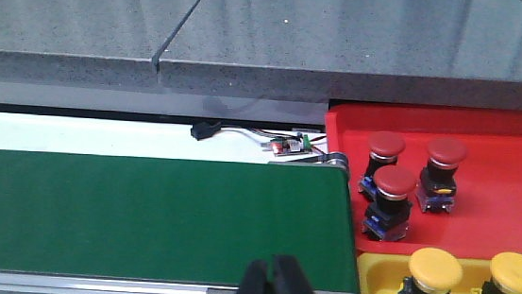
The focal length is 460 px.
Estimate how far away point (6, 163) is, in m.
0.449
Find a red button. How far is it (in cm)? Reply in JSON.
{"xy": [386, 143], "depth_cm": 46.4}
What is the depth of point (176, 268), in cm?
34.6
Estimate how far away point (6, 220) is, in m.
0.385
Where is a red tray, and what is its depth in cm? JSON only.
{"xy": [513, 178], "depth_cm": 53.6}
